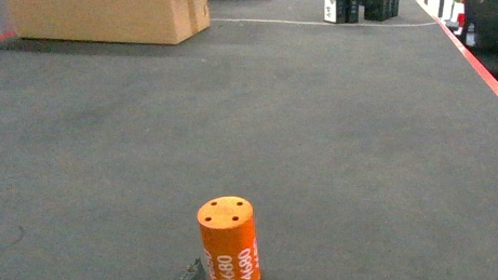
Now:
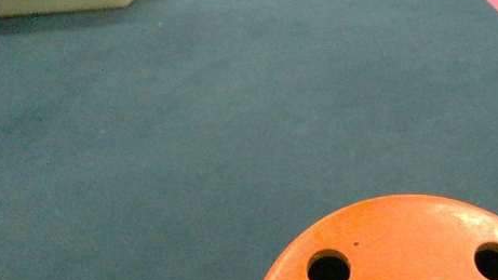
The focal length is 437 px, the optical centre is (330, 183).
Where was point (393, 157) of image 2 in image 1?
[375, 174]
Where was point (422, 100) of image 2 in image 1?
[408, 138]
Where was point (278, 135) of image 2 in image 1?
[286, 149]
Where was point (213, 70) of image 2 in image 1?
[241, 99]
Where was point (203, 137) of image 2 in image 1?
[226, 144]
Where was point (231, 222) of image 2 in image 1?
hidden
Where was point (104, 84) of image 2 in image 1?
[151, 98]
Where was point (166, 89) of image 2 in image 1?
[202, 107]
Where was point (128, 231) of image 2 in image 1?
[158, 197]
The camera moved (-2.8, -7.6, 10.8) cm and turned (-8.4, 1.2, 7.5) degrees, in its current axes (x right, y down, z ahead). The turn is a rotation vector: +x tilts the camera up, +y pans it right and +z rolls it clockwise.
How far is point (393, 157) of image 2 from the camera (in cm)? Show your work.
In image 1: (375, 174)
Lens distortion: small
Without the rotation = (375, 174) rotated by (8.4, -1.2, -7.5) degrees = (361, 104)
Parallax in y = 104 − 157 = -53 px
Pixels from centre = 104 − 183 = -79 px
Depth = (focal length × move down − pixels from centre × move ahead) ÷ parallax = (437 × (-7.6) − (-79) × 10.8) ÷ (-53) = (-3321.2 − (-853.2)) ÷ (-53) = -2468 ÷ (-53) = 46.6 cm
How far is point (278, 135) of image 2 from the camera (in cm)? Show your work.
In image 1: (286, 149)
Lens distortion: small
Without the rotation = (286, 149) rotated by (8.4, -1.2, -7.5) degrees = (267, 90)
Parallax in y = 90 − 135 = -45 px
Pixels from centre = 90 − 183 = -93 px
Depth = (focal length × move down − pixels from centre × move ahead) ÷ parallax = (437 × (-7.6) − (-93) × 10.8) ÷ (-45) = (-3321.2 − (-1004.4)) ÷ (-45) = -2316.8 ÷ (-45) = 51.5 cm
